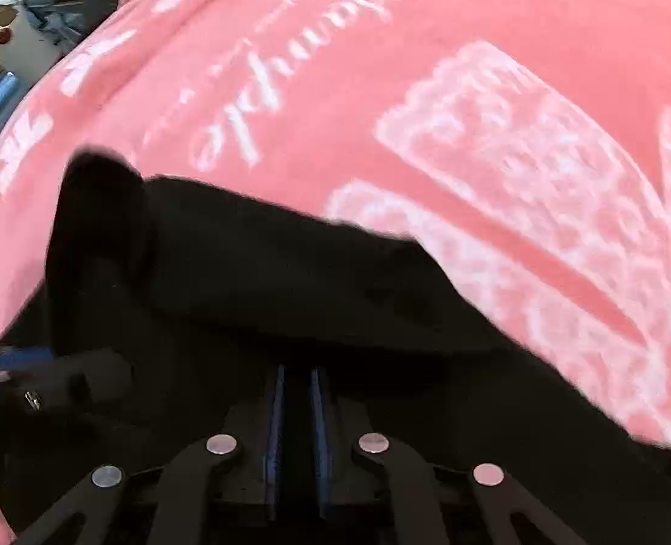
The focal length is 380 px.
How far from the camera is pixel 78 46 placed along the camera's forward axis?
0.39 m

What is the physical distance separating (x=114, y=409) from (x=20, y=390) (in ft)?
0.14

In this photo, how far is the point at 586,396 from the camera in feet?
0.33

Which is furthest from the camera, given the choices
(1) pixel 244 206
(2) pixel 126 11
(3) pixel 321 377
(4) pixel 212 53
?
(2) pixel 126 11

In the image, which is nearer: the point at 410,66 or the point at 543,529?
the point at 543,529

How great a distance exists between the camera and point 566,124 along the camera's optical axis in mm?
131

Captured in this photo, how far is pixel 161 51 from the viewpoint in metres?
0.28

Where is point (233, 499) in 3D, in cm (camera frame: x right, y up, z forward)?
(-1.9, -4.4, 6.1)

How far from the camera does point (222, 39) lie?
0.22 m

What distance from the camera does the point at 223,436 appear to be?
0.08 m

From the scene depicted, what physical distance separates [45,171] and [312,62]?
301mm

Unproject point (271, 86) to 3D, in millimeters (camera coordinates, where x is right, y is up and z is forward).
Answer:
(-32, 99, 178)

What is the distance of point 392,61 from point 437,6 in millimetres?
63

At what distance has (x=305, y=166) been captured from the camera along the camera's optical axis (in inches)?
5.97

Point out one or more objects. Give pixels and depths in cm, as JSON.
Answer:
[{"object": "blanket", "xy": [479, 32], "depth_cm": 15.9}, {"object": "black garment", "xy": [267, 276], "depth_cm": 11.5}]

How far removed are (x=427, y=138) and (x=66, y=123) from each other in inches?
15.59

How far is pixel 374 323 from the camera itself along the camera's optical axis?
0.11 m

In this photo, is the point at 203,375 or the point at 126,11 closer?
the point at 203,375
